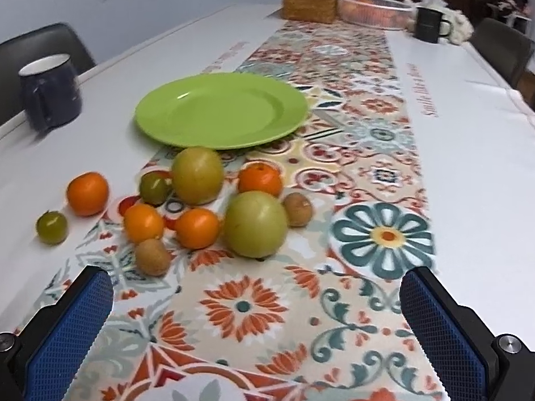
The big green round fruit at x=256, y=225 is approximately 1.8 inches in width.
Comparing the floral-tiled runner at x=230, y=384 with the navy mug at x=51, y=97, the object at greater depth is the navy mug.
Going straight from the navy mug at x=51, y=97 to the orange at x=88, y=192 covers 8.5 inches.
